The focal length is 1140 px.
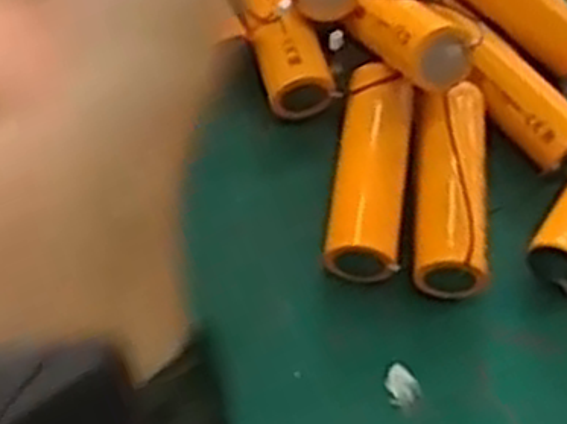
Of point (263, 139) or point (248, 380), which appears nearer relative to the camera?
point (248, 380)

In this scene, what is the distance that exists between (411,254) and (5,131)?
177 millimetres

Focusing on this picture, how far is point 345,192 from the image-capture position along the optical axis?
0.362 meters

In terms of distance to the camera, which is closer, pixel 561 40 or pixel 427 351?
pixel 427 351

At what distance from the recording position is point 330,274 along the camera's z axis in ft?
1.170

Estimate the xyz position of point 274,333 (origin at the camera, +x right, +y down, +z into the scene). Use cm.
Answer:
(-0.3, 3.7, 34.6)

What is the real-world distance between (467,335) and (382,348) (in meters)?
0.027

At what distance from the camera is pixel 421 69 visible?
349 mm

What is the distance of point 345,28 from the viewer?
0.379 metres

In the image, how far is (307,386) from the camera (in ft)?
1.111

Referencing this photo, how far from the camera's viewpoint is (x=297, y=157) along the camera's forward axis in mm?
380

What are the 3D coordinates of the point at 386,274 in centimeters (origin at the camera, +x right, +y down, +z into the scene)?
(3.1, 1.9, 35.3)

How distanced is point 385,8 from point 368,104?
0.031 m

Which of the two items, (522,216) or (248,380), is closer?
(248,380)

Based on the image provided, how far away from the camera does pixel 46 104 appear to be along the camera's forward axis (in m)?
0.199

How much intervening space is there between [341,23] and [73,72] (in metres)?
0.190

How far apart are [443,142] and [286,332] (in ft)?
0.259

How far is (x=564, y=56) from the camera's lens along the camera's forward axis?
0.399 meters

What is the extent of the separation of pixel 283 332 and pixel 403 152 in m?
0.070

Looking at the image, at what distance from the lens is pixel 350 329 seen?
13.79 inches

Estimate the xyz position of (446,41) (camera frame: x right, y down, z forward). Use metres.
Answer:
(0.049, -0.051, 0.347)
